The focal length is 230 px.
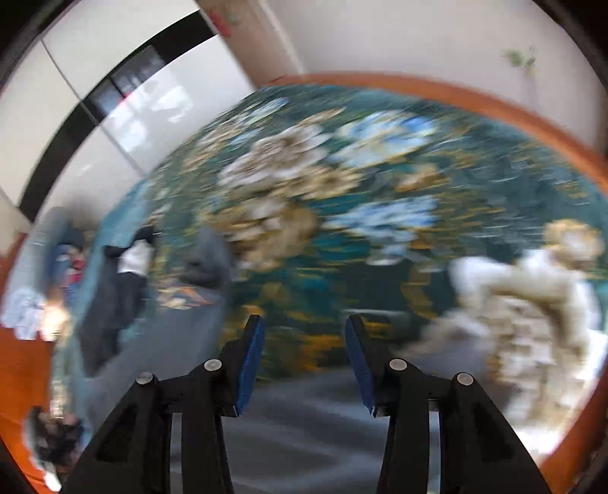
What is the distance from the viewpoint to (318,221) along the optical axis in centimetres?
30.6

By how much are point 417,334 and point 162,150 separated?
1.80m

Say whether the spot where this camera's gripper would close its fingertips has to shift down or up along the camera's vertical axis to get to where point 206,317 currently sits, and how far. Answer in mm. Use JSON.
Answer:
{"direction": "down", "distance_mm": 43}

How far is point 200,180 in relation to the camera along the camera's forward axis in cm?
59.7

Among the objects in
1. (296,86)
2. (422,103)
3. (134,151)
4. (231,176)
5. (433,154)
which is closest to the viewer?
(433,154)

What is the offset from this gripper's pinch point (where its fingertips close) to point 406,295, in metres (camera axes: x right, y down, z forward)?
(0.096, -0.005, 0.074)

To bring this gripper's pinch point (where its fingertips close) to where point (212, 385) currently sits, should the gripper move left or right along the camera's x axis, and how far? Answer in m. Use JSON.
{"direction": "left", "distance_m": 0.032}

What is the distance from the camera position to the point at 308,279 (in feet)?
0.87

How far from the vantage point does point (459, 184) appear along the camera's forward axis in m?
0.23

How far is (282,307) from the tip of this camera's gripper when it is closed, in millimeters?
133

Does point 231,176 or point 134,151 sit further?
point 134,151

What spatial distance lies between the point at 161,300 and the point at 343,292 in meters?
0.35

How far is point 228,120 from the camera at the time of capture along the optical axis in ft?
2.86

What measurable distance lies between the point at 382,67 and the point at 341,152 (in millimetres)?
1940

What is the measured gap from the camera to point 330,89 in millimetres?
574

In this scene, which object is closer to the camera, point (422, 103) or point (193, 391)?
point (193, 391)

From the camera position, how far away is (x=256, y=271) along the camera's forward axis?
1.012 ft

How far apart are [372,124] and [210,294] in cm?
41.3

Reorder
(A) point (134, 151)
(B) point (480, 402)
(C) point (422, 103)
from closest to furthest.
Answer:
(B) point (480, 402) < (C) point (422, 103) < (A) point (134, 151)

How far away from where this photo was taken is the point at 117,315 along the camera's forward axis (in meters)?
0.40

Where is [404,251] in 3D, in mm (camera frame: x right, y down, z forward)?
(106, -11, 227)

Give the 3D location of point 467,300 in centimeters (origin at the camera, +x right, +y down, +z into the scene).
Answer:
(14.9, 3.5, 17.1)

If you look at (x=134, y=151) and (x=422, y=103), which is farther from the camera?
(x=134, y=151)

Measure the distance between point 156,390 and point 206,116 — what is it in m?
1.78

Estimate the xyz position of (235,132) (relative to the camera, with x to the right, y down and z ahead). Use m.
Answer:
(-0.231, -0.444, 0.698)

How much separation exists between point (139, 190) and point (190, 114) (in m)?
0.69

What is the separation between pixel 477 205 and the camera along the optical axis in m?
0.21
